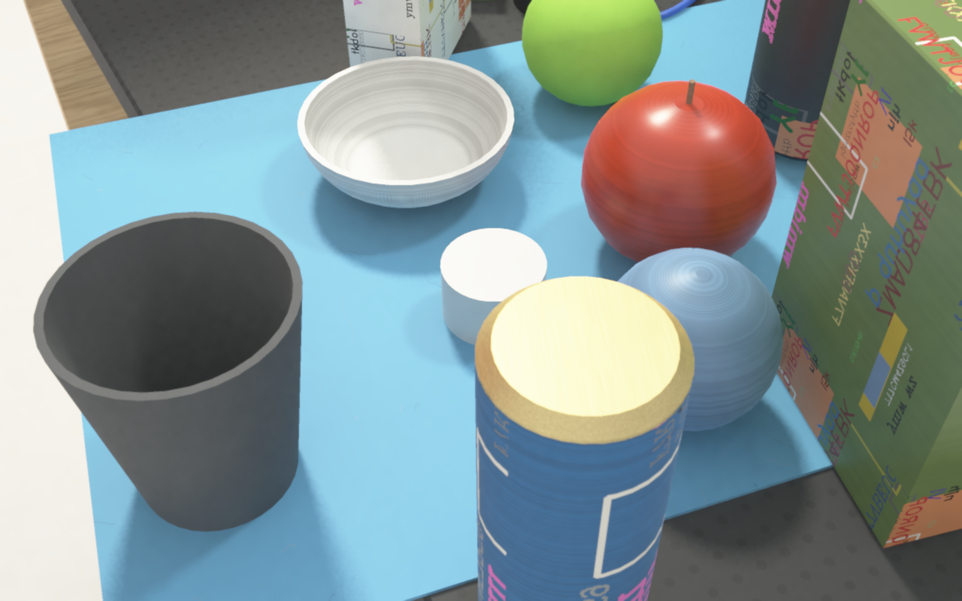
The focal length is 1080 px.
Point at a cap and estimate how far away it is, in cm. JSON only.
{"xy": [485, 276], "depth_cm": 42.7}
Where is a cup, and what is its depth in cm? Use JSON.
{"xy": [180, 334], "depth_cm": 38.8}
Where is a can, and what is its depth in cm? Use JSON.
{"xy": [576, 439], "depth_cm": 24.2}
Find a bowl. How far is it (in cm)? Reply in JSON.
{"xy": [406, 130], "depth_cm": 53.2}
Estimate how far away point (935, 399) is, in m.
0.32
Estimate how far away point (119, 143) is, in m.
0.53
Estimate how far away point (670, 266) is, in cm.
37.5
